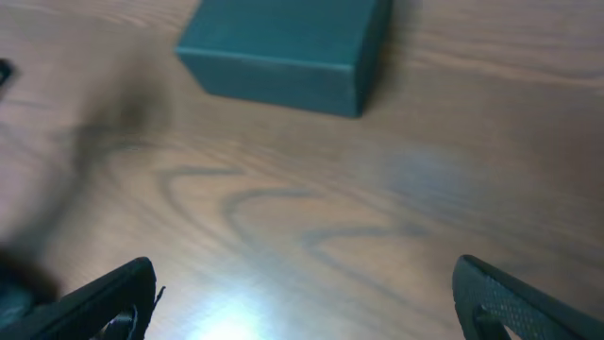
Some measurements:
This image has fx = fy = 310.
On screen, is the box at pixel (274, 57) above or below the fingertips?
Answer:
above
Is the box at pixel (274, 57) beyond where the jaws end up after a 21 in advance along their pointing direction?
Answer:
no
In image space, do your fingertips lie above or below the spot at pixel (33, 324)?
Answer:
above
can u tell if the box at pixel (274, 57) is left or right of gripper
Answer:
left
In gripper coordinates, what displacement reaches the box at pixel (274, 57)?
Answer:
left: 1.0 in, up: 1.8 in, forward: 9.3 in
